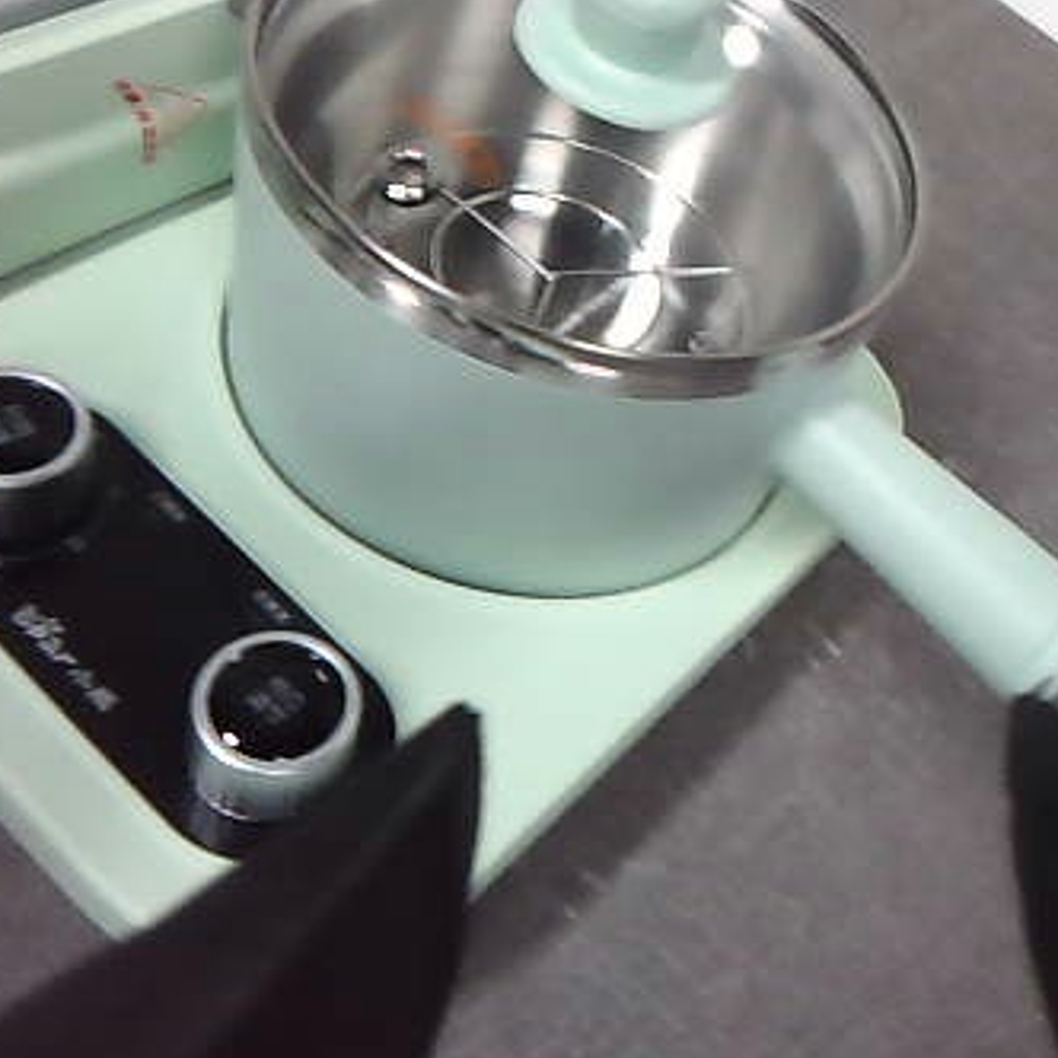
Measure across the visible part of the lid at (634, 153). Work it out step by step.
True size ~ 15.1 cm
Edges: (253, 67), (912, 216)
Apparent size = sqrt((912 - 253)**2 + (216 - 67)**2) = 676 px
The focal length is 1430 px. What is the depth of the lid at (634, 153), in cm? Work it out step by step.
Distance from the camera = focal length * true size / apparent size = 1430 * 15.1 / 676 = 31.9 cm
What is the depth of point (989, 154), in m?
0.630
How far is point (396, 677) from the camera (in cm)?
32.2
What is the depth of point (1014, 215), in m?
0.608
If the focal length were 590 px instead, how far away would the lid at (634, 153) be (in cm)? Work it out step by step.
Distance from the camera = focal length * true size / apparent size = 590 * 15.1 / 676 = 13.2 cm
